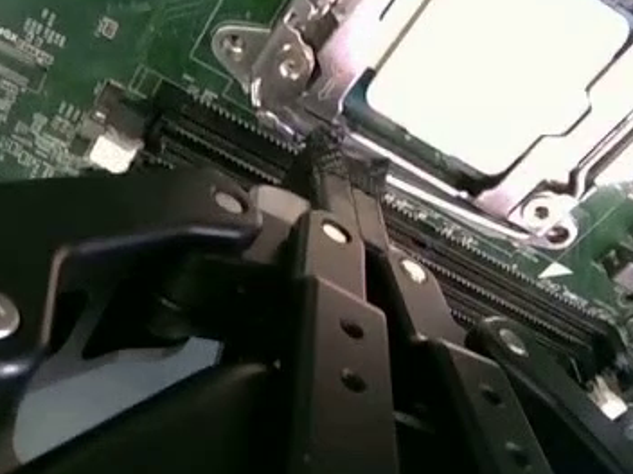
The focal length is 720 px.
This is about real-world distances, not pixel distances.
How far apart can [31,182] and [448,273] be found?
12.3 cm

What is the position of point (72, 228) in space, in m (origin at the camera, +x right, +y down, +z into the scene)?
(-0.031, -0.001, 0.089)

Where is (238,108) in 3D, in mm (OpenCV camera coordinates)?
(-18, -30, 165)

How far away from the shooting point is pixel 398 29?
0.480 feet

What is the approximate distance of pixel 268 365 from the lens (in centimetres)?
9.0

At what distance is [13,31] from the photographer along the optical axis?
0.506ft

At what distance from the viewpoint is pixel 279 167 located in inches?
6.73

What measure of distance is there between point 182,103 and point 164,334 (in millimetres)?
70

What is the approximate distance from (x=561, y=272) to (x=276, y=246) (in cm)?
10.4

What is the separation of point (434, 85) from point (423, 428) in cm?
8.3

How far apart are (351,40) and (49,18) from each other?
66 mm

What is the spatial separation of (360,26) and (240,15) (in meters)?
0.026

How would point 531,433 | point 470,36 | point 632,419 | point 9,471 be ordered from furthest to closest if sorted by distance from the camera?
point 632,419 > point 470,36 > point 531,433 > point 9,471

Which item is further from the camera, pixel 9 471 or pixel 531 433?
pixel 531 433

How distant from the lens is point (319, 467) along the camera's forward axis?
0.221ft

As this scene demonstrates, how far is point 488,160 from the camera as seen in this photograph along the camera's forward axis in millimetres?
164

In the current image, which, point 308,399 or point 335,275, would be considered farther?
point 335,275

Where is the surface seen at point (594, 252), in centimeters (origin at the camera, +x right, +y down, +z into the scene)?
(7.1, 0.4, 18.8)

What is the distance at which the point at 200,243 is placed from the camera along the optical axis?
104 millimetres

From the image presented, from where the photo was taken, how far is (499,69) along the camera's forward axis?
15.0 cm

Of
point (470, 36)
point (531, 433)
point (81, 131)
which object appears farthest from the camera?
point (81, 131)

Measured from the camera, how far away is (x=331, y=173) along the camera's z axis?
0.145m

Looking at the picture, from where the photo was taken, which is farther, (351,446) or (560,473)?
(560,473)
